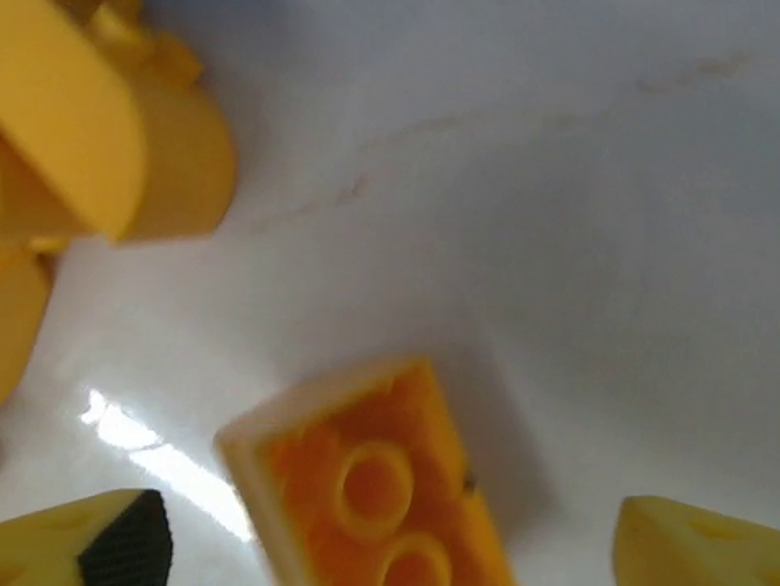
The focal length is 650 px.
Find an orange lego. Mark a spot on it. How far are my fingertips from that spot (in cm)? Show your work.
Where the fingertips would meet: pixel (388, 523), depth ≈ 9.4 cm
Orange lego: pixel (352, 472), depth ≈ 9.7 cm
Forward = object depth - fingertip depth = 9.7 - 9.4 = 0.3 cm
Right of the fingertips ≈ -0.5 cm
Down from the fingertips ≈ -0.7 cm
Distance = √(forward² + right² + down²) = √(0.3² + (-0.5)² + (-0.7)²) = 0.9 cm
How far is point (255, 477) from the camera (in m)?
0.09
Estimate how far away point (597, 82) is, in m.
0.11
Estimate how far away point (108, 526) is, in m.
0.08
